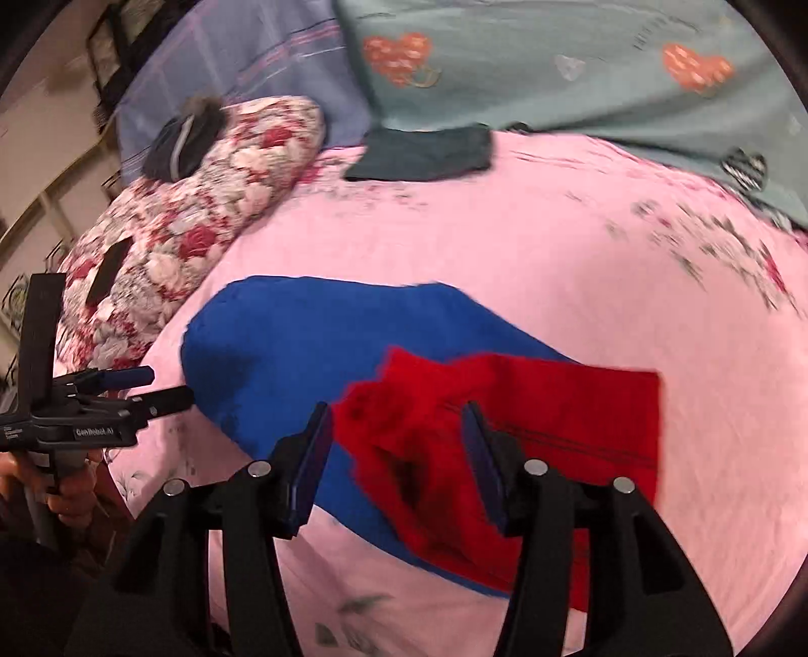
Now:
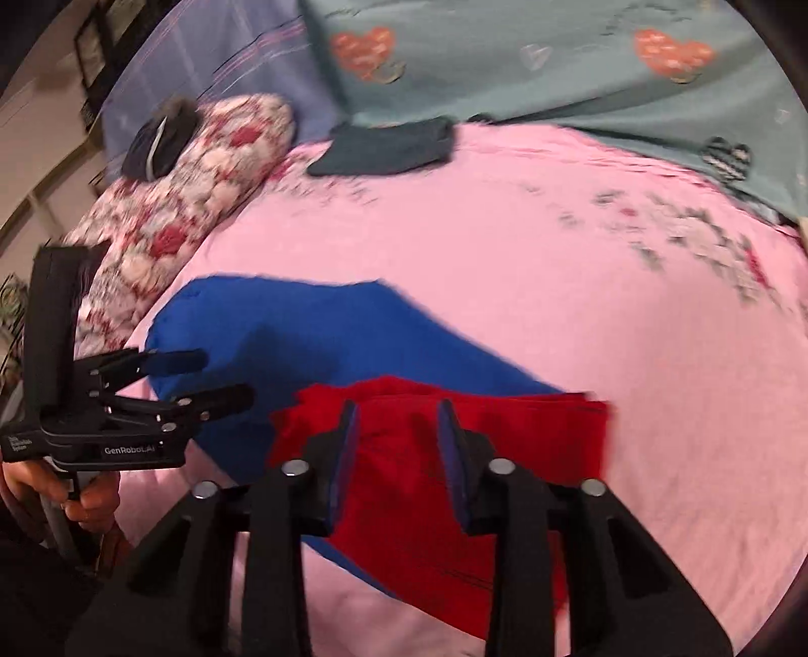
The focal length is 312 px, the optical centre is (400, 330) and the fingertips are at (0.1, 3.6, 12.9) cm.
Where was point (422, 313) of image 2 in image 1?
[490, 315]
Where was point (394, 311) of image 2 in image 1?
[461, 312]
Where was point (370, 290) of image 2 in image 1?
[433, 291]
